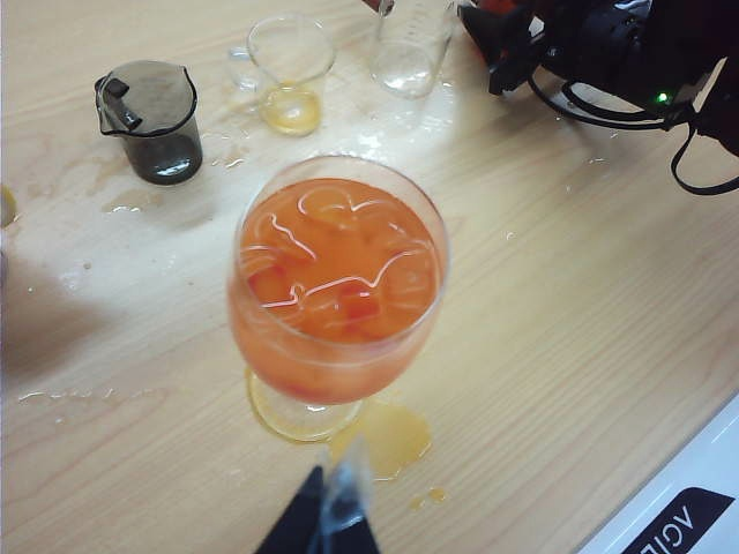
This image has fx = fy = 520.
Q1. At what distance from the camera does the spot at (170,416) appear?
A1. approximately 31.6 cm

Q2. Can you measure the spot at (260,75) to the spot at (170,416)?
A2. approximately 27.2 cm

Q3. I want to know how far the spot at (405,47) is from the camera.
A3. approximately 46.4 cm

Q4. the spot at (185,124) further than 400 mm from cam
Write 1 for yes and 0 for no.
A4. 0

